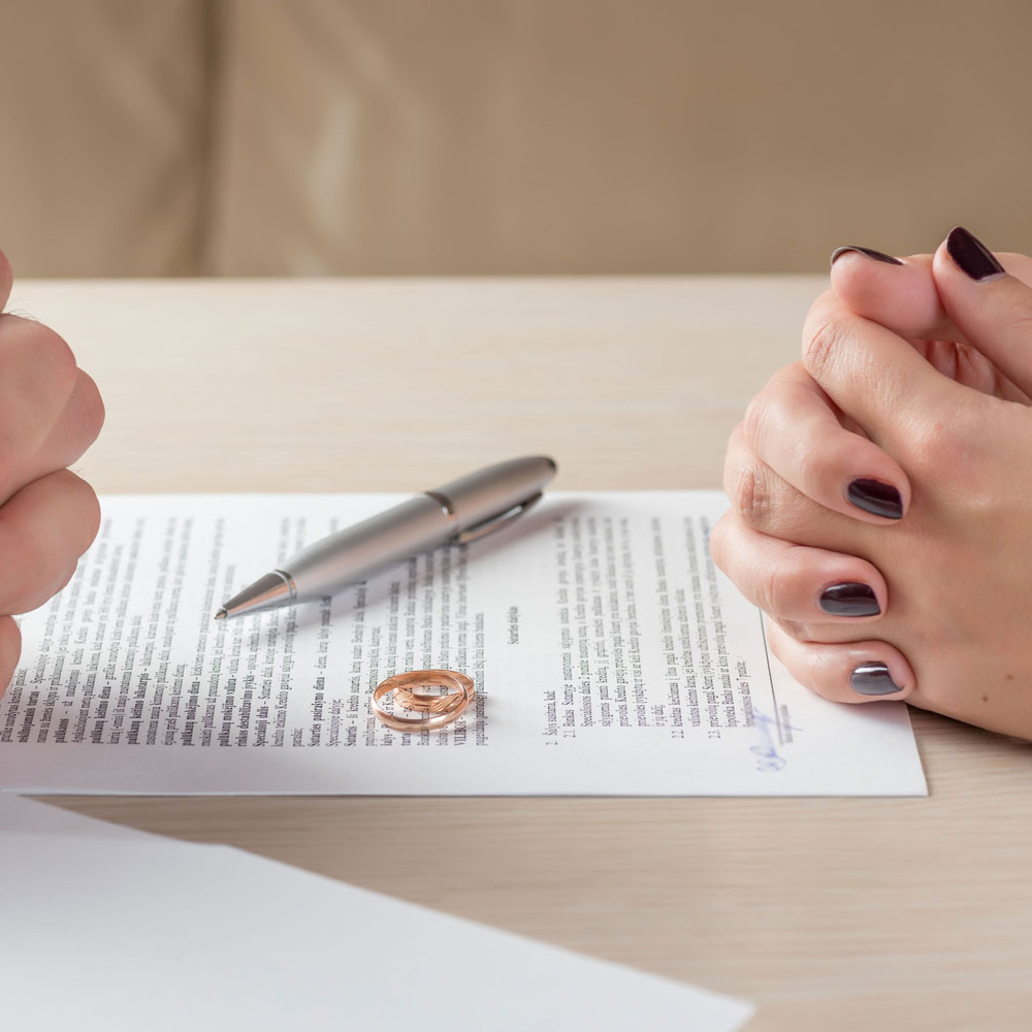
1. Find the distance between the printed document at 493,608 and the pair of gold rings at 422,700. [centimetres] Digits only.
6.0
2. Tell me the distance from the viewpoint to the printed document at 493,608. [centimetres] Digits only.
57.5
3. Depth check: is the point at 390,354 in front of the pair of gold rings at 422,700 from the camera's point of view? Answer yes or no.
No.
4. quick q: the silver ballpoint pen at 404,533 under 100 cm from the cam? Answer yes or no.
Yes.
